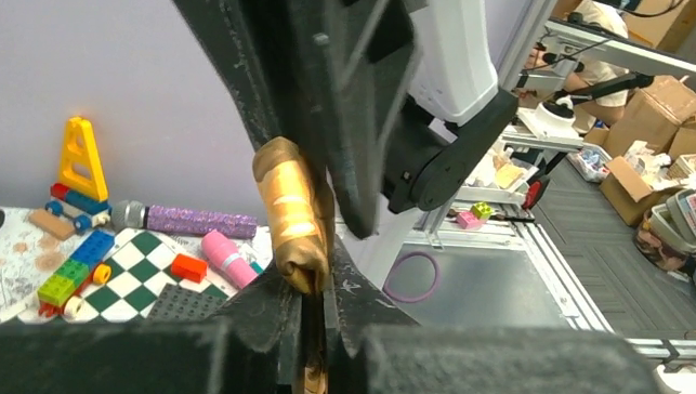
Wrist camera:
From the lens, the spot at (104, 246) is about 67.6 cm away.
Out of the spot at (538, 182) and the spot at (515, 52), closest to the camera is the spot at (515, 52).
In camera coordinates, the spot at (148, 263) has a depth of 72.8 cm.
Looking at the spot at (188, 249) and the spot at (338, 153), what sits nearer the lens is the spot at (338, 153).
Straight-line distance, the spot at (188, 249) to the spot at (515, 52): 61.7 cm.
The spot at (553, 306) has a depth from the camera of 91.2 cm.
